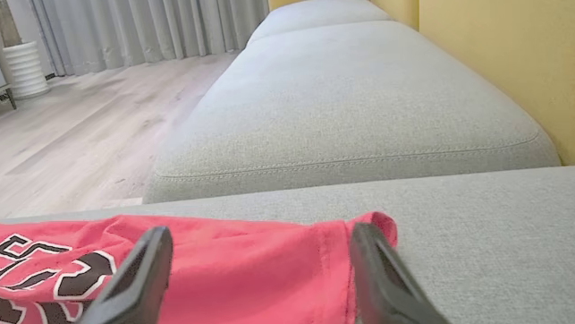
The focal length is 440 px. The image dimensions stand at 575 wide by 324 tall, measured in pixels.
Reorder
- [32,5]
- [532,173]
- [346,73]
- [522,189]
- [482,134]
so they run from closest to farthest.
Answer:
[522,189] < [532,173] < [482,134] < [346,73] < [32,5]

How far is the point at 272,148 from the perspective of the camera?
0.595m

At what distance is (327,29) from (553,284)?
126.5 centimetres

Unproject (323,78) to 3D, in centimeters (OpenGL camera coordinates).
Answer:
(6.1, 14.7, -80.3)

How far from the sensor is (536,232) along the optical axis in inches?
11.81

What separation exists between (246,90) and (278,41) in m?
0.558

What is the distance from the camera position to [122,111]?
236.5 cm

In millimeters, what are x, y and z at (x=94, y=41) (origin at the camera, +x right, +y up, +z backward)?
(-1642, 1022, -3724)

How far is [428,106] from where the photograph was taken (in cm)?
62.9

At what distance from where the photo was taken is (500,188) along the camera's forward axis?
0.380 m

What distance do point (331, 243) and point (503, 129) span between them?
1.332 ft

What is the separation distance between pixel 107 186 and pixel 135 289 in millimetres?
1475

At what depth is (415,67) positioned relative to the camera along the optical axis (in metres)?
0.824

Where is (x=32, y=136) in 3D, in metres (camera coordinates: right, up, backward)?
(-1.280, 0.131, -2.137)

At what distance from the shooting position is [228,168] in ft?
1.911

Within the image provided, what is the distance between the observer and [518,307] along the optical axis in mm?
234

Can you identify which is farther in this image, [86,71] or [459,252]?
[86,71]

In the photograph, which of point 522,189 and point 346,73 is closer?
point 522,189

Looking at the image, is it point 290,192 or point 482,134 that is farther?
point 482,134

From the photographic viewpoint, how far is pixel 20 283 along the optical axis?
258 mm

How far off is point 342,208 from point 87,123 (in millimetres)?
2158

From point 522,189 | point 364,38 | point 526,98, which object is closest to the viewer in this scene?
point 522,189

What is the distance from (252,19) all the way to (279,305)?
11.767 ft
